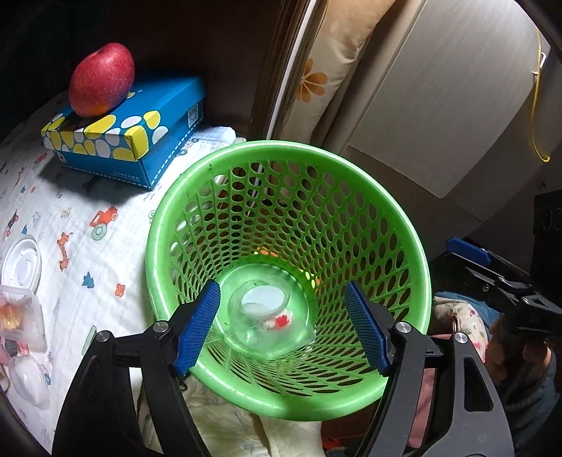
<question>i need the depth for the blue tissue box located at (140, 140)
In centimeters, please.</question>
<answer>Approx. 15.9 cm.</answer>
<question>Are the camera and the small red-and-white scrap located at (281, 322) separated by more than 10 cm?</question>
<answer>Yes.</answer>
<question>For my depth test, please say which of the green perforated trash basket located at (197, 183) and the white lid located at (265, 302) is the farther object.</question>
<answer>The white lid.</answer>
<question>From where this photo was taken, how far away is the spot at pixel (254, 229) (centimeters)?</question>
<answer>Approx. 33.1 cm.</answer>
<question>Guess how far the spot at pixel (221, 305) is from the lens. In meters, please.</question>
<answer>Approx. 0.346 m.</answer>
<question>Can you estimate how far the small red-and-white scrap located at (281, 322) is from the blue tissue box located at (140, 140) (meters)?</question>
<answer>Approx. 0.326 m.</answer>
